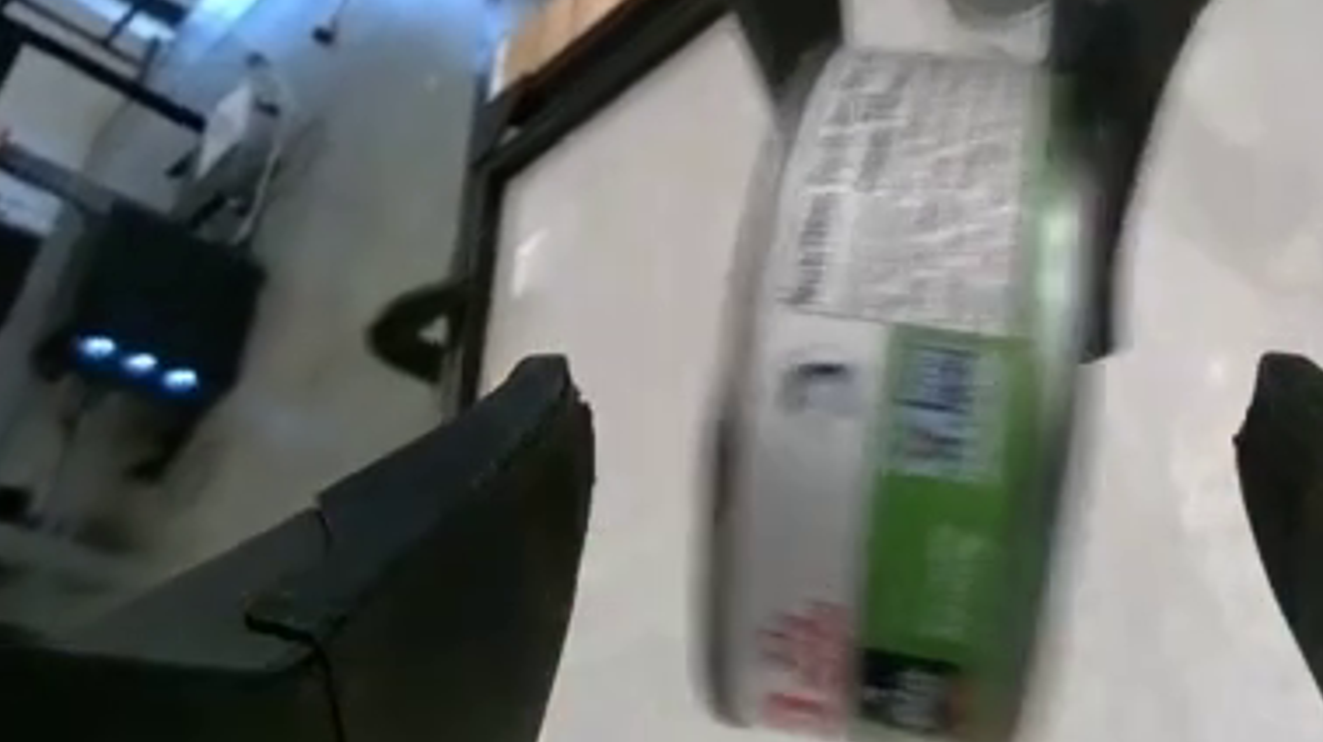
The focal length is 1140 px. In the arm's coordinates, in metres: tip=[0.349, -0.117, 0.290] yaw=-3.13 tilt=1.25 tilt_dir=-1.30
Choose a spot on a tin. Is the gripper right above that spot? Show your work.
Tin: at (901, 421)
Spot straight below the gripper: (914, 418)
Offset right in the image ≈ 0.001 m
Offset up in the image ≈ -0.003 m
Image right, in the arm's axes = (cos(yaw), sin(yaw)) = (cos(-3.13), sin(-3.13)) = (-1.000, -0.012)
Image up, in the arm's axes = (-sin(yaw), cos(yaw)) = (0.012, -1.000)
Move = offset right × image right + offset up × image up = 0.001 × (-1.000, -0.012) + (-0.003) × (0.012, -1.000) = (-0.001, 0.003) m
Target = tip + move = (0.349, -0.117) + (-0.001, 0.003) = (0.348, -0.114) m
Distance to move = √((-0.001)² + 0.003²) = 0.003 m
Lined up (within 0.02 m)? 0.003 < 0.02, so yes
